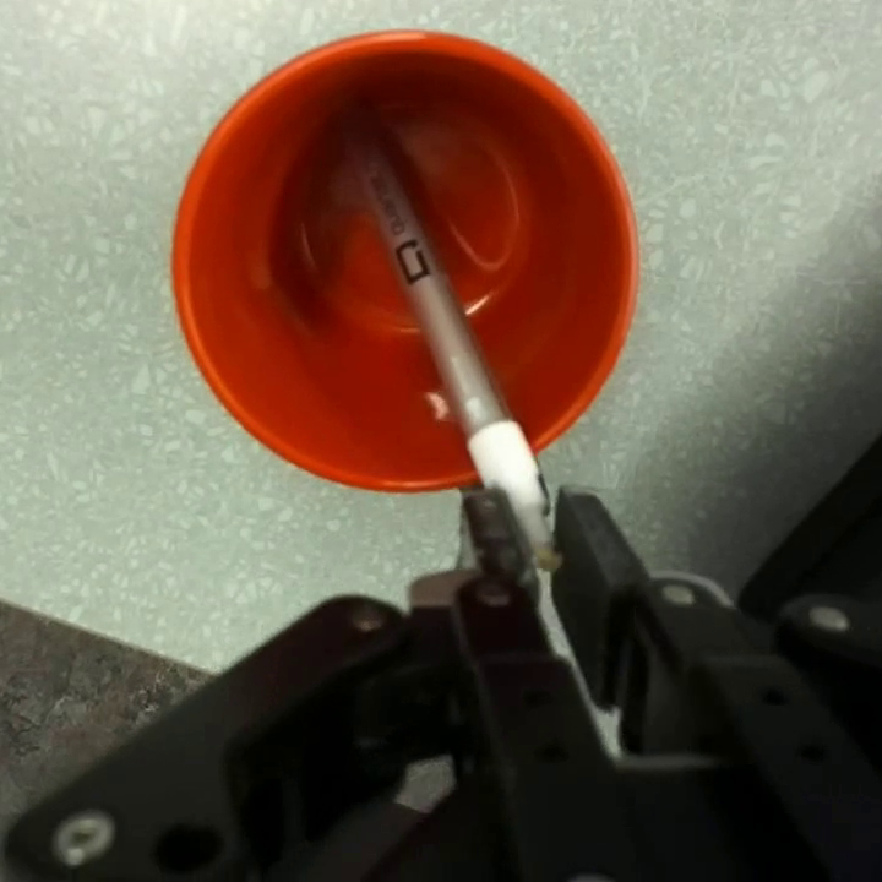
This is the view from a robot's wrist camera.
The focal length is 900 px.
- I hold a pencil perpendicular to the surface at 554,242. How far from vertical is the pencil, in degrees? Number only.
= 82
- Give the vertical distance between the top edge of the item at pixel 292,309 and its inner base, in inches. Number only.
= 3.1
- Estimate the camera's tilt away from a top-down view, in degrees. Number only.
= 22
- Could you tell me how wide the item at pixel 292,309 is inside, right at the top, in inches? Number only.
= 3.2
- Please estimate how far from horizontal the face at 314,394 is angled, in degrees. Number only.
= 86
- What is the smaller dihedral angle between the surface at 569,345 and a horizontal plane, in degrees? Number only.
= 84
